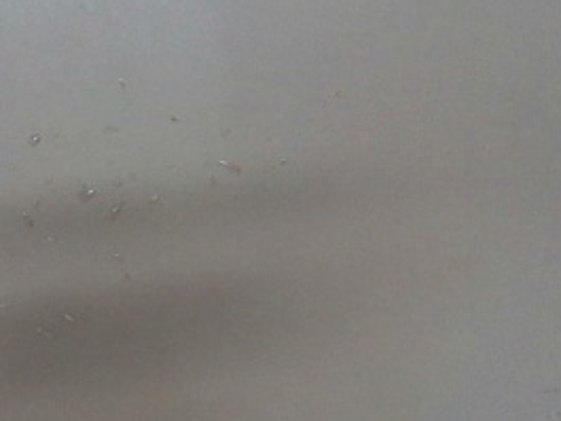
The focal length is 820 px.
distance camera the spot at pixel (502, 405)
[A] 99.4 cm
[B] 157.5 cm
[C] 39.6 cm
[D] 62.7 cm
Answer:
[D] 62.7 cm
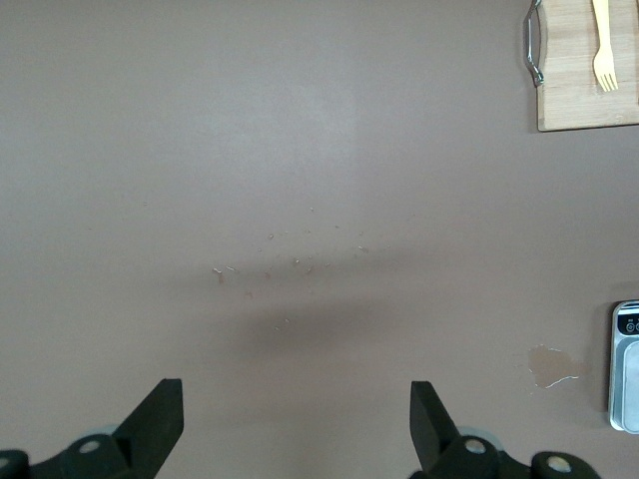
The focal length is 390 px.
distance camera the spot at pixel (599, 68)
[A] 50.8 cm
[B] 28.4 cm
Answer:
[A] 50.8 cm
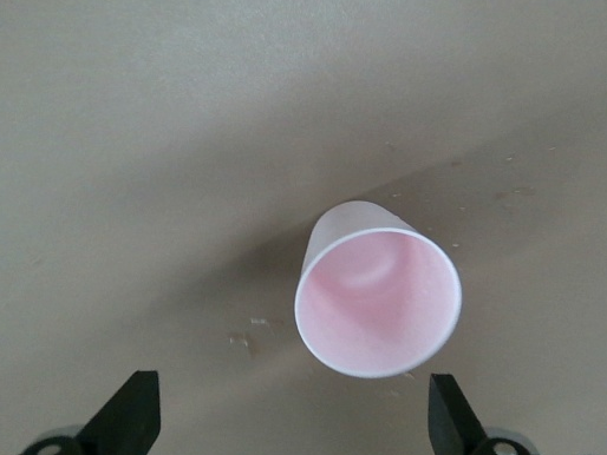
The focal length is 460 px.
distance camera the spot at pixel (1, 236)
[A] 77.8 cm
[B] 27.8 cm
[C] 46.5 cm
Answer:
[B] 27.8 cm
